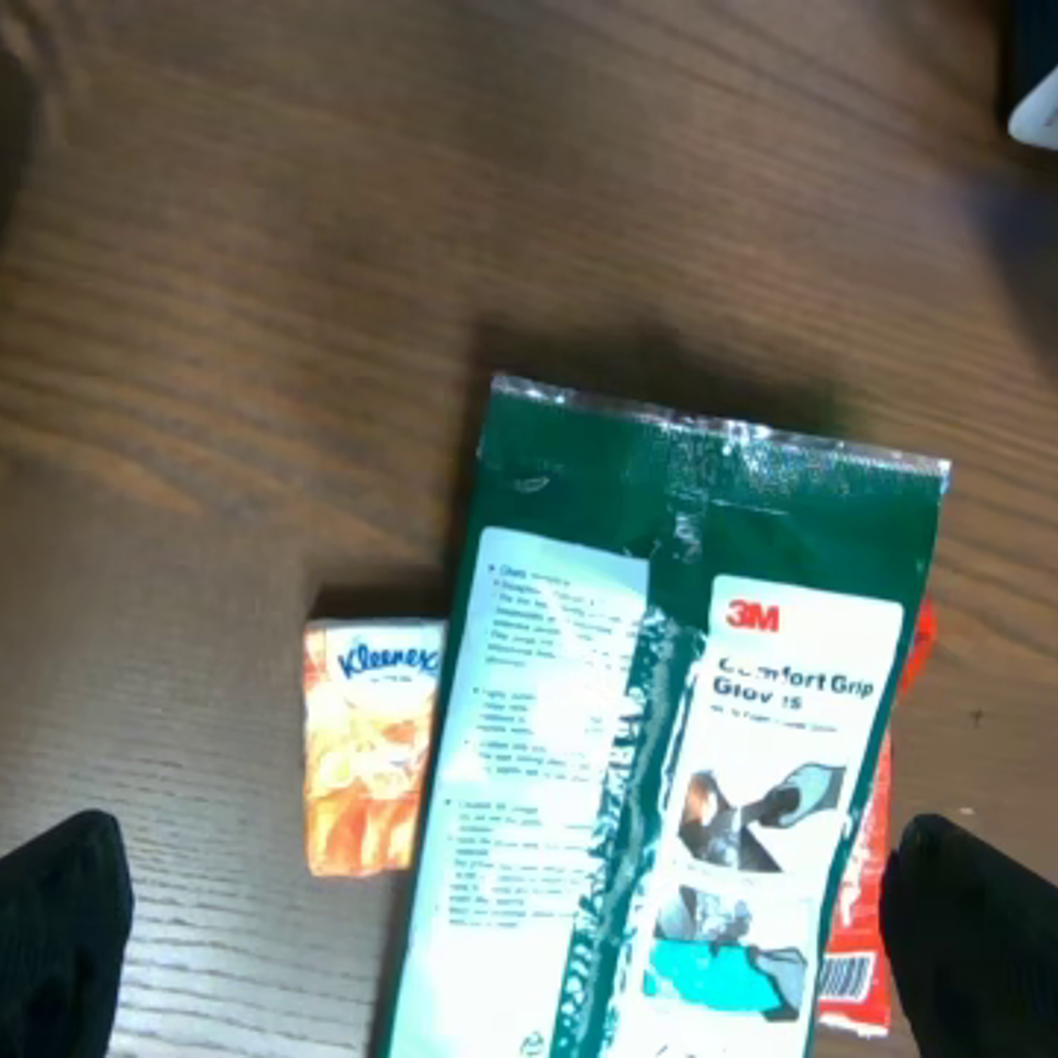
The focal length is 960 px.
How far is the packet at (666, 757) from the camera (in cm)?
29.2
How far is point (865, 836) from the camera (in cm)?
30.3
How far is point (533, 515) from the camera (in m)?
0.281
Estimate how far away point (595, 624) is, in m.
0.280
